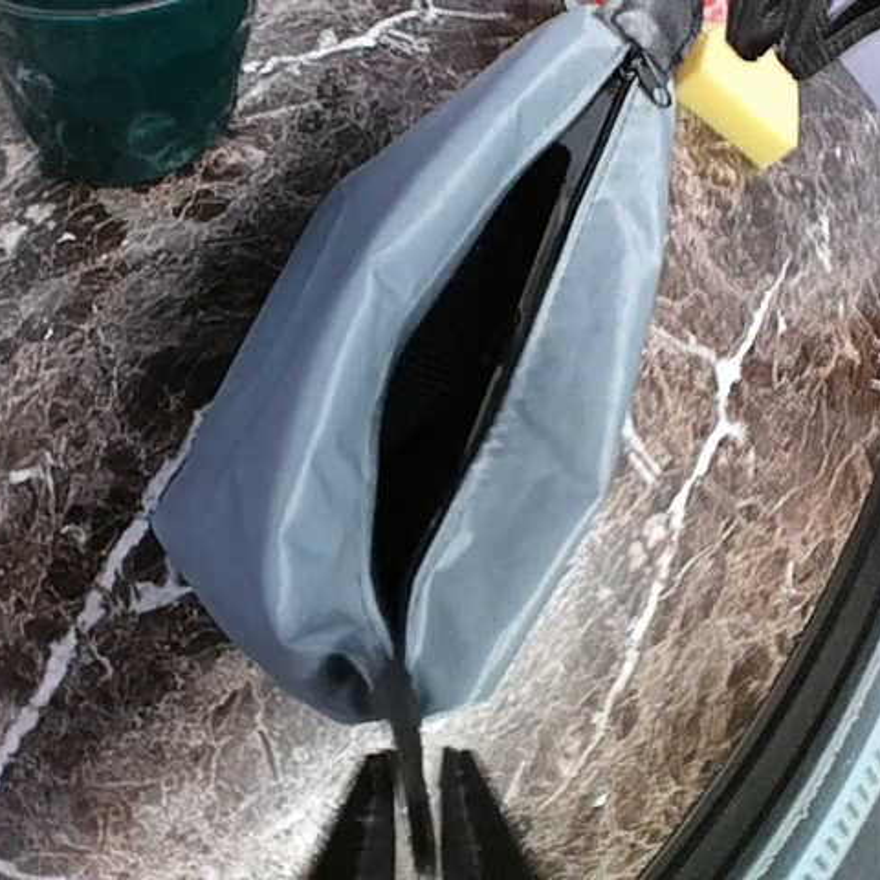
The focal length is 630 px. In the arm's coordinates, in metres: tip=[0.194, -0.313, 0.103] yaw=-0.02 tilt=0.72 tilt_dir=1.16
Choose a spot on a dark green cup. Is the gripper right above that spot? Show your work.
Dark green cup: at (120, 90)
Going straight down, the gripper lands at: (318, 692)
Gap right in the picture ≈ -0.071 m
Gap up in the picture ≈ 0.160 m
Picture right, in the arm's axes = (cos(yaw), sin(yaw)) = (cos(-0.02), sin(-0.02)) = (1.000, -0.020)
Picture up, in the arm's axes = (-sin(yaw), cos(yaw)) = (0.020, 1.000)
Move = gap right * picture right + gap up * picture up = -0.071 * (1.000, -0.020) + 0.160 * (0.020, 1.000) = (-0.068, 0.161) m
Goal = tip + move = (0.194, -0.313) + (-0.068, 0.161) = (0.126, -0.152) m
Distance to move = sqrt((-0.068)^2 + 0.161^2) = 0.175 m
Lined up (within 0.02 m)? 0.175 >= 0.02, so no
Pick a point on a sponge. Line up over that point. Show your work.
Sponge: at (747, 99)
Going straight down, the gripper lands at: (318, 692)
Gap right in the picture ≈ 0.210 m
Gap up in the picture ≈ 0.269 m
Picture right, in the arm's axes = (cos(yaw), sin(yaw)) = (cos(-0.02), sin(-0.02)) = (1.000, -0.020)
Picture up, in the arm's axes = (-sin(yaw), cos(yaw)) = (0.020, 1.000)
Move = gap right * picture right + gap up * picture up = 0.210 * (1.000, -0.020) + 0.269 * (0.020, 1.000) = (0.215, 0.265) m
Goal = tip + move = (0.194, -0.313) + (0.215, 0.265) = (0.409, -0.048) m
Distance to move = sqrt(0.215^2 + 0.265^2) = 0.341 m
Already lined up (within 0.02 m)? 0.341 >= 0.02, so no
